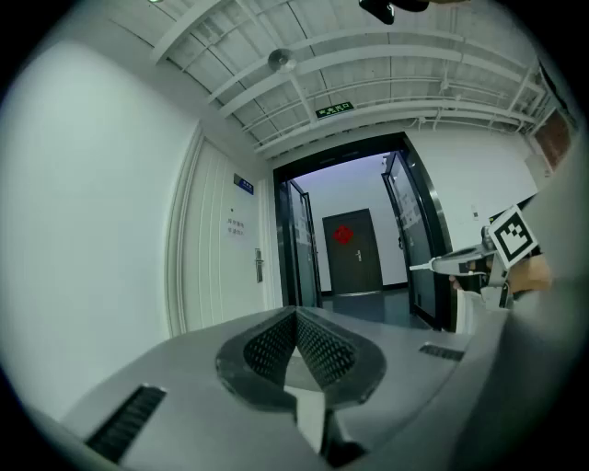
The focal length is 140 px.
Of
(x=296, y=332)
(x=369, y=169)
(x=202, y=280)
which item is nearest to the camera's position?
(x=296, y=332)

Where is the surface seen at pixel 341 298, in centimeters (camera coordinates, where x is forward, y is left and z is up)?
(345.1, -130.3, -170.4)

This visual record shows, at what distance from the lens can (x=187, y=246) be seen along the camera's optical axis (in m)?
0.731

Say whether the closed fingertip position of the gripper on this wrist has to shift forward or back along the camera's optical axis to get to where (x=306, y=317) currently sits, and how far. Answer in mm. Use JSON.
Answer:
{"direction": "back", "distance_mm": 22}

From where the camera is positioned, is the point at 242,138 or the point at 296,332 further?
the point at 242,138

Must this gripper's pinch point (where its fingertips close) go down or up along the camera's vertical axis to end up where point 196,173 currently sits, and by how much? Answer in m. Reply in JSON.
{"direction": "up", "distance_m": 0.512}

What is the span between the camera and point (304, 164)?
74.89 inches

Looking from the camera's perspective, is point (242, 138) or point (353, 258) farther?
point (353, 258)

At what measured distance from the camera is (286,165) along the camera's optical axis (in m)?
1.954

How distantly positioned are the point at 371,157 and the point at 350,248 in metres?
3.131

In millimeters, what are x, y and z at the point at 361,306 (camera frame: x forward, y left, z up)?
(2465, -1365, -1442)

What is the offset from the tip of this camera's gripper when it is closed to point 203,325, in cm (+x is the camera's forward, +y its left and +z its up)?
(58.7, 57.4, -51.4)

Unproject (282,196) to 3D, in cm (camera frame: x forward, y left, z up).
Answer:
(190.6, 16.2, 55.3)

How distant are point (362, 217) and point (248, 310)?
3.776 meters

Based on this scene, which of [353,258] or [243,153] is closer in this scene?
[243,153]

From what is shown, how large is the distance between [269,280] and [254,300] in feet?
0.880

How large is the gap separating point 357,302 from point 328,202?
9.615 feet

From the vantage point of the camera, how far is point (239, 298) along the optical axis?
1.039m

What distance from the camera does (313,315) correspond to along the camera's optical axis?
88mm

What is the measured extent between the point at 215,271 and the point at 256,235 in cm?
60.3

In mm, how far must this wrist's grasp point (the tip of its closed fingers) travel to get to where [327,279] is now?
4064

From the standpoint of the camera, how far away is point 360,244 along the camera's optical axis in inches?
145.16

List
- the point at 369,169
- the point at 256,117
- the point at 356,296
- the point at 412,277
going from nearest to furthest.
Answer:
1. the point at 256,117
2. the point at 412,277
3. the point at 356,296
4. the point at 369,169

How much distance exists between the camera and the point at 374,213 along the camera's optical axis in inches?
143.83

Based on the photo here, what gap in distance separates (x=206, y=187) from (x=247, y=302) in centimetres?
100.0

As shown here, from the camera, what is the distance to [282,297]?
1550mm

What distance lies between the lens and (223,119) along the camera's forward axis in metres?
1.126
